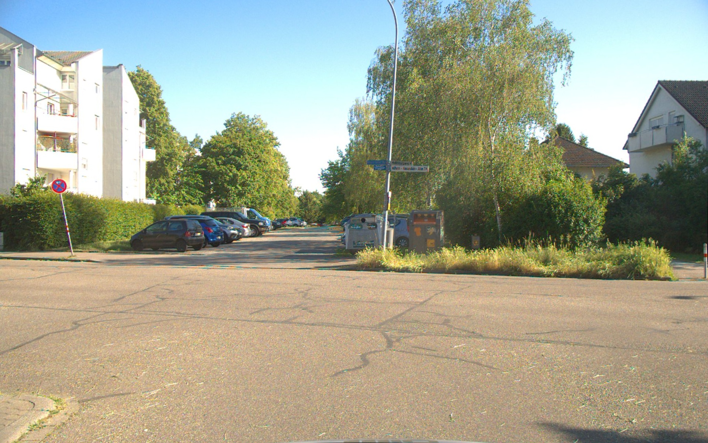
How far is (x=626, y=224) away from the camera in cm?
3140

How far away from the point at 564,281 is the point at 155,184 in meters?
69.6

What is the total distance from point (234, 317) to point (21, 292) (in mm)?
6933

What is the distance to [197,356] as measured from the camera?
6.79 m

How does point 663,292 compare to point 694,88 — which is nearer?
point 663,292

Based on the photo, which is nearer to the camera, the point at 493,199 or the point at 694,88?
the point at 493,199

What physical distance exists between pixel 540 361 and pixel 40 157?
47.8 meters

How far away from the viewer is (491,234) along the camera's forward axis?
25.1 meters

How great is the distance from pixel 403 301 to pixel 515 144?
17.7m

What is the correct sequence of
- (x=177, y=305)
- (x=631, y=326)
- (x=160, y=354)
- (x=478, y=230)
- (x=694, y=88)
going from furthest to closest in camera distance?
(x=694, y=88)
(x=478, y=230)
(x=177, y=305)
(x=631, y=326)
(x=160, y=354)

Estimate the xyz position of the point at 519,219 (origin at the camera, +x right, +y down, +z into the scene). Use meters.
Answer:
(6.24, 0.06, 23.26)

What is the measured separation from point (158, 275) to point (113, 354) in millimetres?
10941

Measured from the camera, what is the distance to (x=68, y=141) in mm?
49798

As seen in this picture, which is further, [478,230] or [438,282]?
[478,230]

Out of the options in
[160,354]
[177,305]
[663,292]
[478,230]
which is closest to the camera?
[160,354]

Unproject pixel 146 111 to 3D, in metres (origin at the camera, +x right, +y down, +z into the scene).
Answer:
(-27.70, -13.12, 77.31)

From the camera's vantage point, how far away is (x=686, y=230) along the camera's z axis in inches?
1020

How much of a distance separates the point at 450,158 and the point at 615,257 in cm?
924

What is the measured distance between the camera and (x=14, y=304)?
1149 centimetres

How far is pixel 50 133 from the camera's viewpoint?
46633mm

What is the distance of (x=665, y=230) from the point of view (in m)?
28.3

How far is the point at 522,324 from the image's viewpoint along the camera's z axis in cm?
877

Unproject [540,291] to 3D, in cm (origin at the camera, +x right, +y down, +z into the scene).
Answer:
(386, 149, 1270)
